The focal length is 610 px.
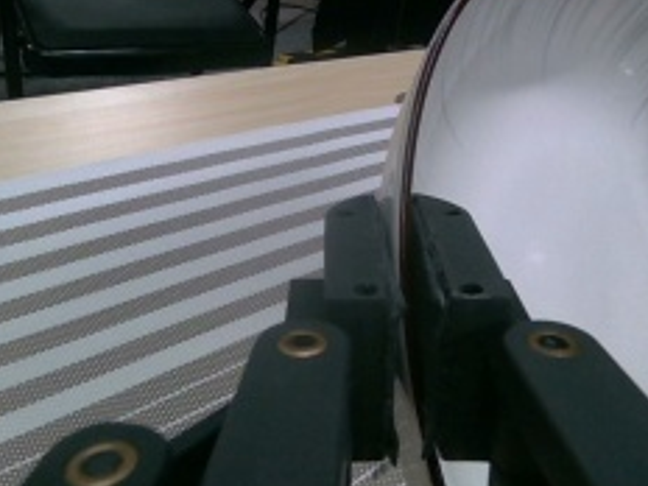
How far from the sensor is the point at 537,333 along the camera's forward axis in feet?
0.239

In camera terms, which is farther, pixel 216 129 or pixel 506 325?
pixel 216 129

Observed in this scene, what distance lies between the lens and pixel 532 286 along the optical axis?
17.6 cm

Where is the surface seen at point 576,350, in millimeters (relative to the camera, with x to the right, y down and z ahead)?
(29, 12, 69)

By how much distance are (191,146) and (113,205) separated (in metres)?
0.076

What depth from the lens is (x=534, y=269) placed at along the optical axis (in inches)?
6.98

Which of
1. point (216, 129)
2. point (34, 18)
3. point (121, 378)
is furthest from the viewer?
point (34, 18)

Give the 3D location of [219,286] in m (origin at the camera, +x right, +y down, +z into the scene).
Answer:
(-0.057, 0.023, 0.334)

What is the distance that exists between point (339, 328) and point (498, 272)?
23 mm

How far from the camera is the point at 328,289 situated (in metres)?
0.080

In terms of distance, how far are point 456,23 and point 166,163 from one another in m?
0.274

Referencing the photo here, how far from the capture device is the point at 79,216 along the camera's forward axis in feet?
1.111

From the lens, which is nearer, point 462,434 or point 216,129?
point 462,434

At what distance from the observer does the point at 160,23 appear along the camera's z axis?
936 mm

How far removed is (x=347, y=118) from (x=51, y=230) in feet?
0.803

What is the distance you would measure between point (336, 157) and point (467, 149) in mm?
283

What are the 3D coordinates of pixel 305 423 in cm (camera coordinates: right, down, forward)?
(-0.2, 1.7, 5.9)

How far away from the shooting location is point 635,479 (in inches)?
1.97

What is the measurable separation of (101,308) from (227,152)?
151 mm

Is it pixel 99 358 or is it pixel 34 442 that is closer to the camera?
pixel 34 442

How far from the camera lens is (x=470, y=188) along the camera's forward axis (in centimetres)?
16.5

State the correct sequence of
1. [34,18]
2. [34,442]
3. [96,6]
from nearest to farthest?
1. [34,442]
2. [34,18]
3. [96,6]

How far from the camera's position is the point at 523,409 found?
2.55 inches
